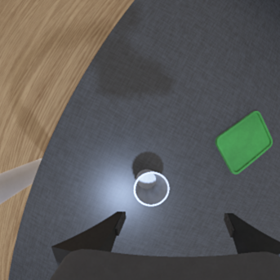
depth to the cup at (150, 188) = 46.6 cm
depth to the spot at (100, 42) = 131.9 cm
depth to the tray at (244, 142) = 48.4 cm
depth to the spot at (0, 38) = 124.2 cm
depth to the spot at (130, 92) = 45.6 cm
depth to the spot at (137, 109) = 46.0 cm
